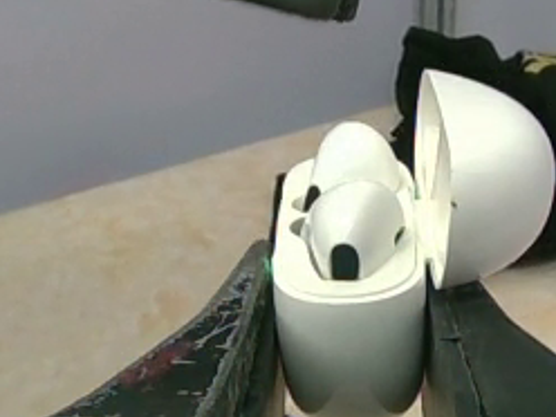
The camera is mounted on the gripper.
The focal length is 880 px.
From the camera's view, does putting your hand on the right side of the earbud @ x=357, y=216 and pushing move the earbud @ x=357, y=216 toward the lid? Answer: No
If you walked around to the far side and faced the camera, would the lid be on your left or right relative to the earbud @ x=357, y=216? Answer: Left
